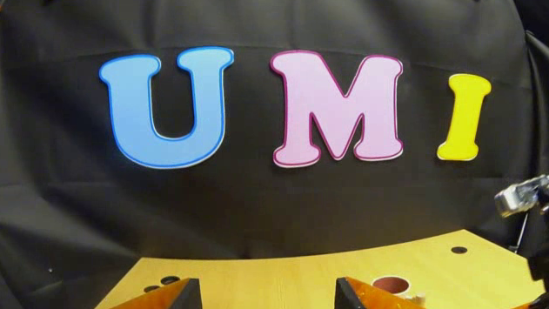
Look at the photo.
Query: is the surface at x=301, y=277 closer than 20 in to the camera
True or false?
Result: False
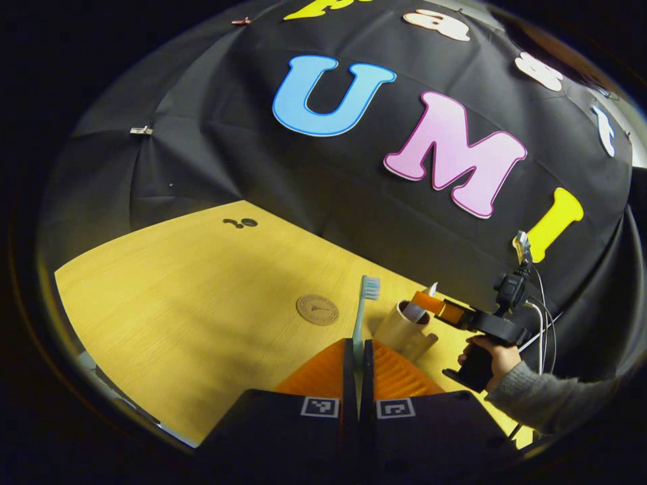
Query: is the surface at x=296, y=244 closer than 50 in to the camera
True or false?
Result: True
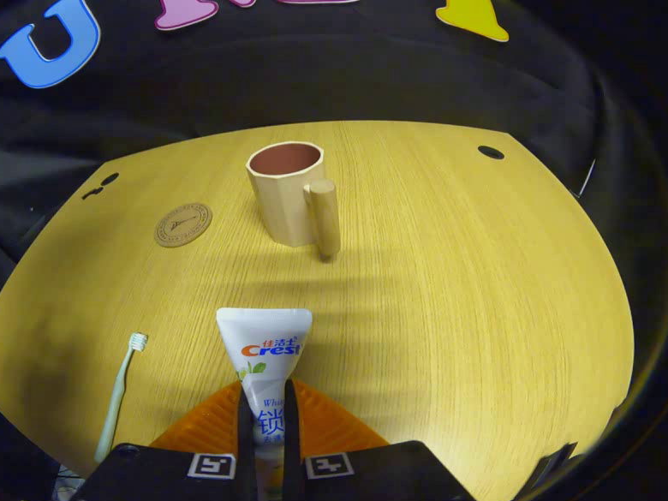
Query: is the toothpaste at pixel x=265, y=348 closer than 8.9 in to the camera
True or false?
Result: True
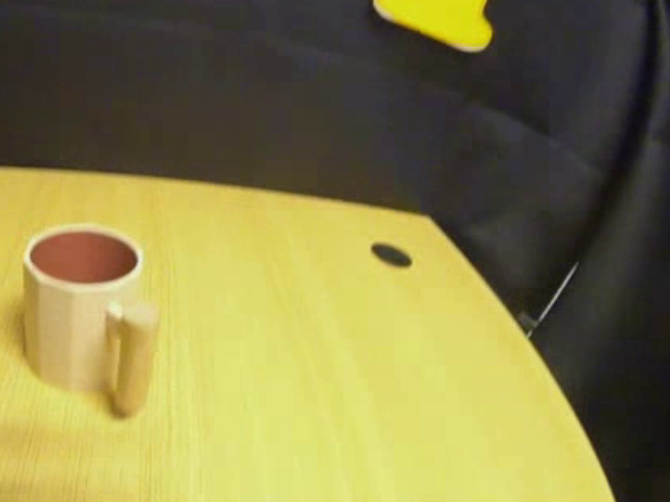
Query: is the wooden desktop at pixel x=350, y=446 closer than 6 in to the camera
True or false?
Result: False
